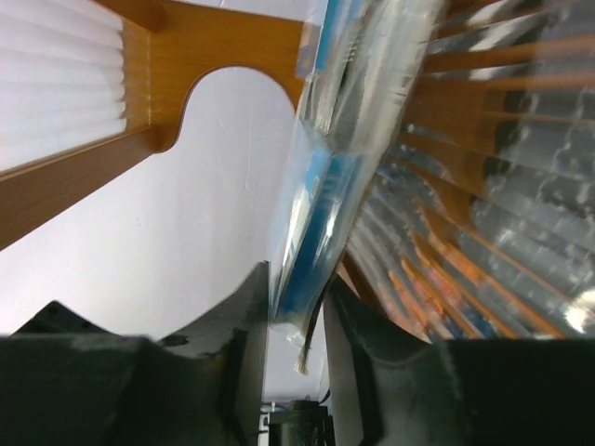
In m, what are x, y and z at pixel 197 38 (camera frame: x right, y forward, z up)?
(-0.075, 0.260, 0.136)

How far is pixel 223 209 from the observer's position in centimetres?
69.7

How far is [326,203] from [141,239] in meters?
0.67

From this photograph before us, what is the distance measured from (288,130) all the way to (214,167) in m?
0.15

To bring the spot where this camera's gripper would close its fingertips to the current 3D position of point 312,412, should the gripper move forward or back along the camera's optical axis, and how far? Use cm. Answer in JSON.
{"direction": "forward", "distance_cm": 33.8}

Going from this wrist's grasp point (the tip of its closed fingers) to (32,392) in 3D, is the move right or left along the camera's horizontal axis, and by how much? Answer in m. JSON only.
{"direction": "left", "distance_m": 0.022}

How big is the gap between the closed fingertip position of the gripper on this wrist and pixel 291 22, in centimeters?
19.9

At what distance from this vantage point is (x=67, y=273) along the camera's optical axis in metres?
0.71

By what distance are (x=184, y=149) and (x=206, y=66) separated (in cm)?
40.7

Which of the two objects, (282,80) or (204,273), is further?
(204,273)

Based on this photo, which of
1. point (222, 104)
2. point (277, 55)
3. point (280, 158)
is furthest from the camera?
point (280, 158)

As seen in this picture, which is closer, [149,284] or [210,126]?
[210,126]

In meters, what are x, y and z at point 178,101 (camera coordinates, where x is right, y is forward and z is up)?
(-0.093, 0.274, 0.095)

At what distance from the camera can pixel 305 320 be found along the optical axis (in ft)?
0.42

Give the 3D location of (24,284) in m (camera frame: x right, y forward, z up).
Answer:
(-0.544, 0.708, -0.114)

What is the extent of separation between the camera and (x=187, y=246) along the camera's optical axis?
71.7cm

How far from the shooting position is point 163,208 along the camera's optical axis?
2.244 feet

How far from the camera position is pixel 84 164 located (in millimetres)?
162

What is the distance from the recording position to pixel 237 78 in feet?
2.02

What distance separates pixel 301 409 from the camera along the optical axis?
48.8 centimetres

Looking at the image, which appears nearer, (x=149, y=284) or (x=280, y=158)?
(x=280, y=158)

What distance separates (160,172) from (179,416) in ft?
2.19

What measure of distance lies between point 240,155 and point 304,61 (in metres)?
0.42

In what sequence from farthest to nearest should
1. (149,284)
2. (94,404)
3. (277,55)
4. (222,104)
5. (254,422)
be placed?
1. (149,284)
2. (222,104)
3. (277,55)
4. (254,422)
5. (94,404)

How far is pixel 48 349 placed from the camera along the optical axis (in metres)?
0.03

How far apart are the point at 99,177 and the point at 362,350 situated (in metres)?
0.16

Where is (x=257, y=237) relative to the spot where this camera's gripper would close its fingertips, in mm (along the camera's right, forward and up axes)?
(-84, 577, -1)
